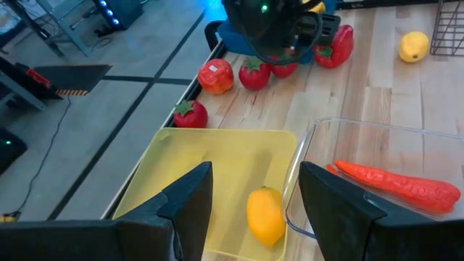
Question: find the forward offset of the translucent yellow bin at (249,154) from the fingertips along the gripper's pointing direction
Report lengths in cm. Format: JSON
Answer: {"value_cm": 29.1}

